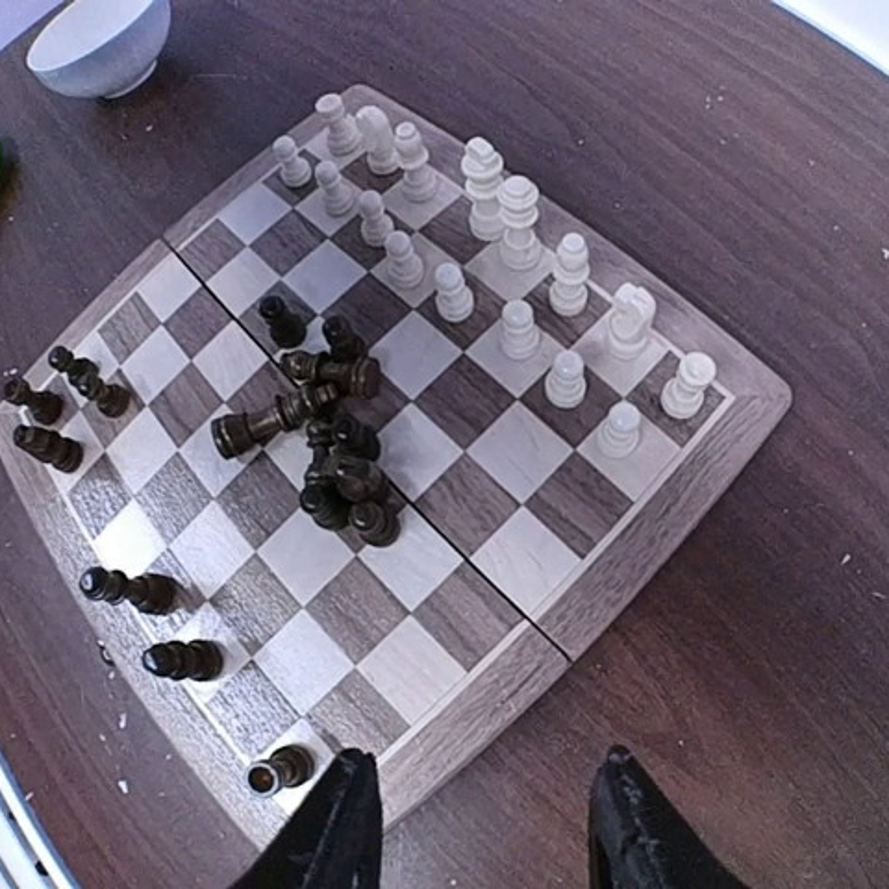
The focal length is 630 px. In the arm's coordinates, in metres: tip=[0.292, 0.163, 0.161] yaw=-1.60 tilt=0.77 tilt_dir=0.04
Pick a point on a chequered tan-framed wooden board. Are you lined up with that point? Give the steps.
Chequered tan-framed wooden board: pixel (402, 652)
Going straight down, the gripper lands at: (508, 715)
Gap right in the picture ≈ -0.039 m
Gap up in the picture ≈ 0.024 m
Picture right, in the arm's axes = (cos(yaw), sin(yaw)) = (cos(-1.60), sin(-1.60)) = (-0.029, -1.000)
Picture up, in the arm's axes = (-sin(yaw), cos(yaw)) = (1.000, -0.029)
Move = gap right × picture right + gap up × picture up = -0.039 × (-0.029, -1.000) + 0.024 × (1.000, -0.029) = (0.025, 0.038) m
Goal = tip + move = (0.292, 0.163) + (0.025, 0.038) = (0.317, 0.201) m
Distance to move = √(0.025² + 0.038²) = 0.045 m
Lined up (within 0.02 m)? 0.045 ≥ 0.02, so no
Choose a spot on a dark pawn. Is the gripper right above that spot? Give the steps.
Dark pawn: pixel (45, 406)
Going straight down, the gripper lands at: (508, 715)
Gap right in the picture ≈ -0.222 m
Gap up in the picture ≈ 0.128 m
Picture right, in the arm's axes = (cos(yaw), sin(yaw)) = (cos(-1.60), sin(-1.60)) = (-0.029, -1.000)
Picture up, in the arm's axes = (-sin(yaw), cos(yaw)) = (1.000, -0.029)
Move = gap right × picture right + gap up × picture up = -0.222 × (-0.029, -1.000) + 0.128 × (1.000, -0.029) = (0.134, 0.218) m
Goal = tip + move = (0.292, 0.163) + (0.134, 0.218) = (0.426, 0.381) m
Distance to move = √(0.134² + 0.218²) = 0.256 m
Lined up (within 0.02 m)? 0.256 ≥ 0.02, so no
